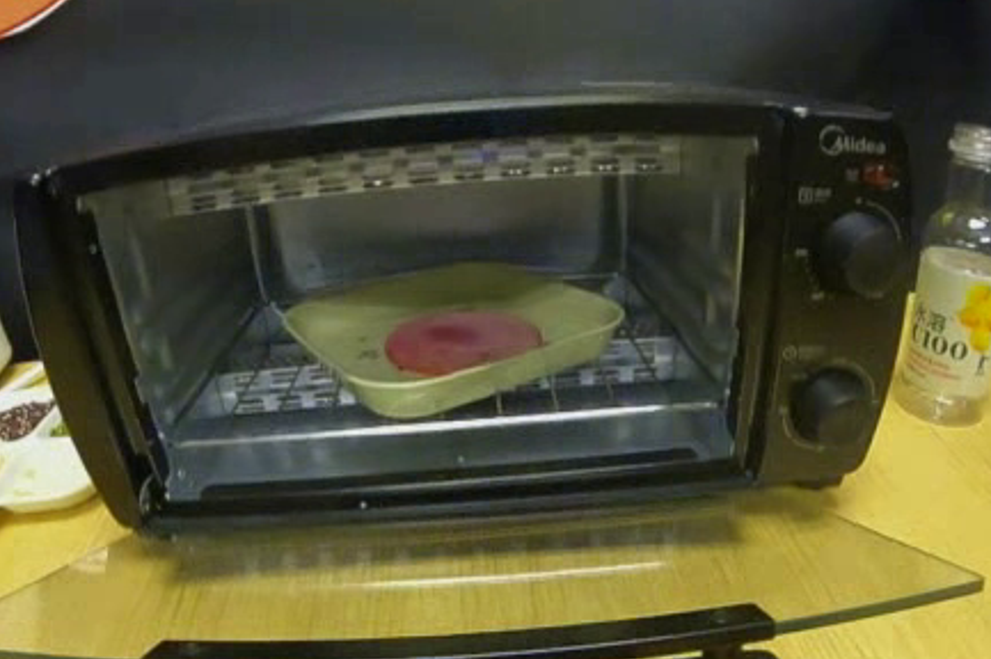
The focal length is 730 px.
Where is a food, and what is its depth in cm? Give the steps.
Pixel: (445, 342)
Edges: (385, 356), (530, 320)
Apparent size = √((530 − 385)² + (356 − 320)²) = 149 px
Physical size ≈ 7.2 cm
Distance from the camera = focal length × physical size ÷ apparent size = 730 × 7.2 ÷ 149 = 35.3 cm
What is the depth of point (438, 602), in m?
0.273
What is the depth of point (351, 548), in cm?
30.7
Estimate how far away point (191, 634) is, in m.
0.262
